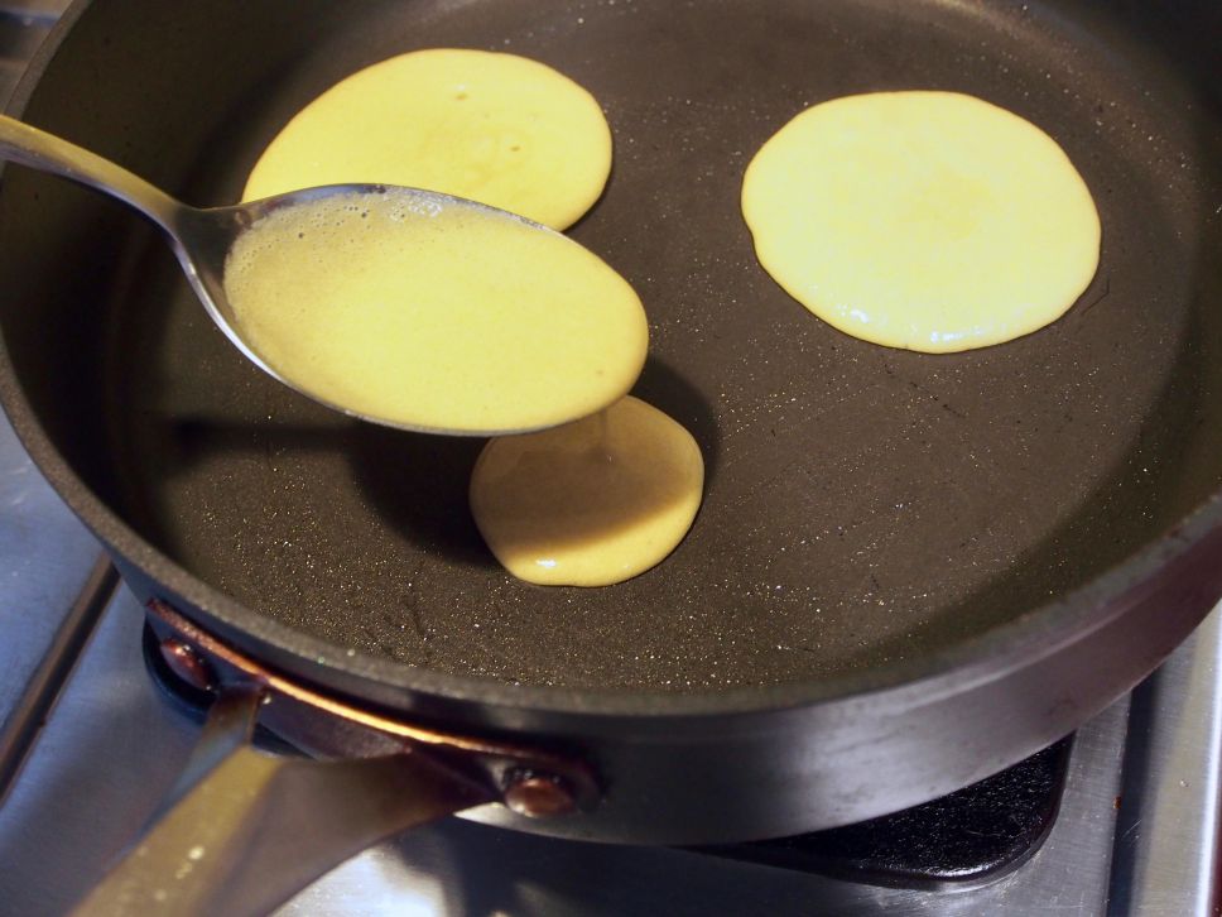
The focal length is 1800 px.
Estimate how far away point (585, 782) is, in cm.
27.2
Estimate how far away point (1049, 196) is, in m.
0.395
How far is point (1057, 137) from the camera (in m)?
0.412
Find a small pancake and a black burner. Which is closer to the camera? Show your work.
Small pancake: at (450, 134), depth ≈ 41.2 cm
Black burner: at (870, 845), depth ≈ 32.0 cm
Comparison: 32.0 < 41.2
Closer to the camera: black burner
